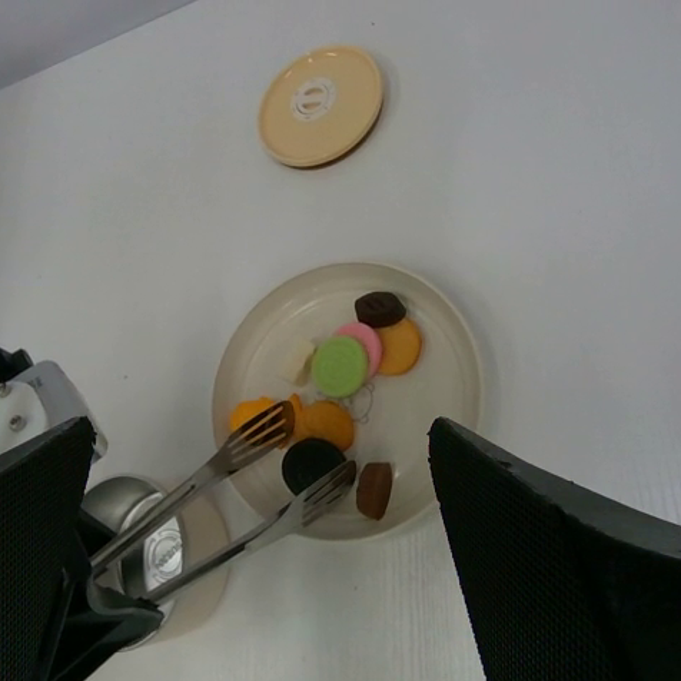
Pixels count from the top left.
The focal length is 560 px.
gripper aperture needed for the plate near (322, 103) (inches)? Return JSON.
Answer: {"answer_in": 4.5}
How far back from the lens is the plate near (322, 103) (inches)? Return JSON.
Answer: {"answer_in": 19.2}
